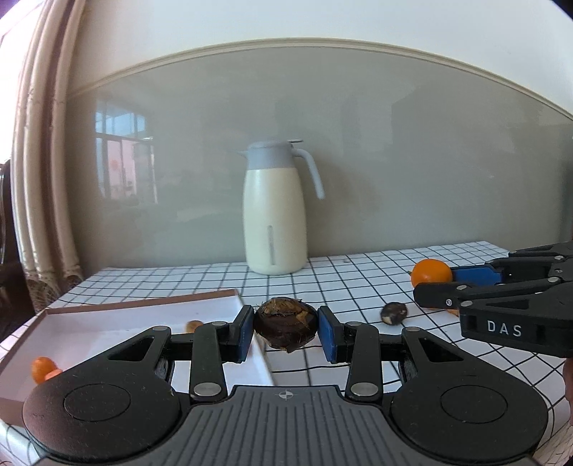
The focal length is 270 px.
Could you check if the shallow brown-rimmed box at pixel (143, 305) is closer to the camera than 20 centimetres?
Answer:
no
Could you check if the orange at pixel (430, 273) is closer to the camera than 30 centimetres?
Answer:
yes
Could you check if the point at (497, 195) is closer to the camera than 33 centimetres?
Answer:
no
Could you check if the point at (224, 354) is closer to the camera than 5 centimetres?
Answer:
no
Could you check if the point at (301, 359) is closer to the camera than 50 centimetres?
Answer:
yes
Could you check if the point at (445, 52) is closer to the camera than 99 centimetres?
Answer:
yes
